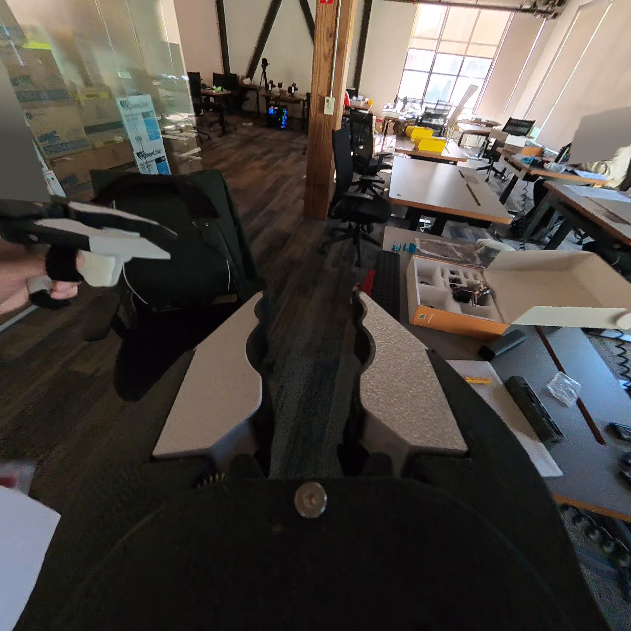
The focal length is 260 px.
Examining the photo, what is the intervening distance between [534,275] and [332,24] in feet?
8.149

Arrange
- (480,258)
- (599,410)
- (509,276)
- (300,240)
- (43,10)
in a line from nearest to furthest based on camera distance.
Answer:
(599,410), (509,276), (480,258), (43,10), (300,240)

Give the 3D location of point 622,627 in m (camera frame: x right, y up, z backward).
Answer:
(1.061, -1.079, -0.915)

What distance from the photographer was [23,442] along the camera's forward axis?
118.2cm

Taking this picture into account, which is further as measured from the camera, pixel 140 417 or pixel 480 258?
pixel 480 258

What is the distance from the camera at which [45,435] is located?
1213mm

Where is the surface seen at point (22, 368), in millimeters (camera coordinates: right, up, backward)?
(-1601, -288, -1445)

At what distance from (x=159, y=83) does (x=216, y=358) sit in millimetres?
3284

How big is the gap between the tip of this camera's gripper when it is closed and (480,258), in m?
1.456

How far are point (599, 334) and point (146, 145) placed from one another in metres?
4.038

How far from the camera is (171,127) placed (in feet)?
8.342

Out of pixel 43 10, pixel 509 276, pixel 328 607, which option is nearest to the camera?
pixel 328 607

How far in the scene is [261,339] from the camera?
0.335 feet

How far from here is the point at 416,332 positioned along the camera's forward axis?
0.883 meters

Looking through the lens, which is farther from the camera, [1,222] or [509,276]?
[509,276]

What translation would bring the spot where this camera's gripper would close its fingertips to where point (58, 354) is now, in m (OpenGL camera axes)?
(-1.481, -0.236, -1.372)

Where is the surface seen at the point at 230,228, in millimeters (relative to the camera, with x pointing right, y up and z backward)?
(-360, 370, -1123)

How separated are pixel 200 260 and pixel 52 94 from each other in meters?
1.732

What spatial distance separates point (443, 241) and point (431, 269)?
0.432m

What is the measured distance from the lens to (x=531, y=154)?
3.290m

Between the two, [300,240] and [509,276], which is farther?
[300,240]

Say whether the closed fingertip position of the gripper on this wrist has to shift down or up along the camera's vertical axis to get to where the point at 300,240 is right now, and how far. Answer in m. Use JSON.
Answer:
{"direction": "up", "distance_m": 0.767}

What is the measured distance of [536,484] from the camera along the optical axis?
56 millimetres

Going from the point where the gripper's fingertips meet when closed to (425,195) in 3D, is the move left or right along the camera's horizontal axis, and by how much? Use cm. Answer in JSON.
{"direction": "right", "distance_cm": 74.7}

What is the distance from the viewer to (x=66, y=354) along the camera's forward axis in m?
1.530

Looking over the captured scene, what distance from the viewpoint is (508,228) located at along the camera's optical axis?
3.468 meters

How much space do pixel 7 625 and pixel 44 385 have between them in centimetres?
149.1
